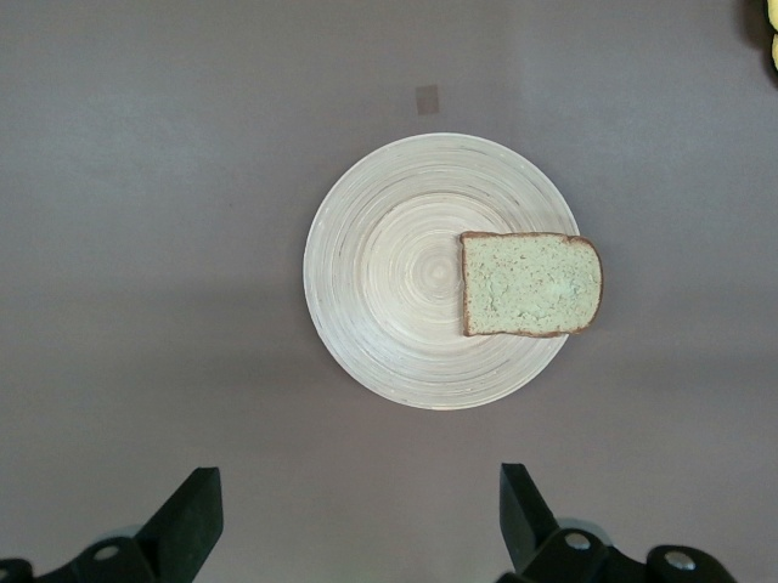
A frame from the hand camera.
**Question:** remaining TCP advance to the plate at column 382, row 270?
A. 182 mm
B. 384 mm
**Answer:** B

**Question:** The plate at column 382, row 270: does the gripper go up or down in its camera picture to point straight at it?
A. down
B. up
**Answer:** B

**Question:** Which side would I find the bread at column 533, row 284 on relative to my fingers, left or right?
A. right
B. left
**Answer:** A

